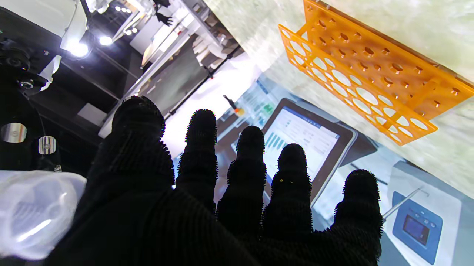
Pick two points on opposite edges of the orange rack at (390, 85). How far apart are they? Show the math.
Actual span ~ 19.9 cm
Edge pixels: (299, 29), (436, 116)
Span in pixels = sqrt((436 - 299)**2 + (116 - 29)**2) = 162 px
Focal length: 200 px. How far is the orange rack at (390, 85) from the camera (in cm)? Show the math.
Distance from the camera = focal length * actual span / span in pixels = 200 * 19.9 / 162 = 24.6 cm
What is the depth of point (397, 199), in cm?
52.4
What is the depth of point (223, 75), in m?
1.548
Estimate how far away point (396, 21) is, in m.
0.191
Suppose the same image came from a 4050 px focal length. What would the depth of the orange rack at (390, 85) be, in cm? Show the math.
Distance from the camera = focal length * actual span / span in pixels = 4050 * 19.9 / 162 = 497.5 cm
